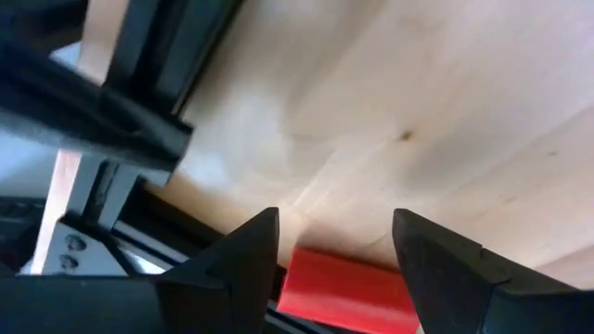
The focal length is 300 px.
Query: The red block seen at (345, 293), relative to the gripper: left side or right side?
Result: Right
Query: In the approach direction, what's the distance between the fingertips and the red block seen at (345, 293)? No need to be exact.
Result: 1cm
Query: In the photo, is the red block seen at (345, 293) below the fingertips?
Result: Yes
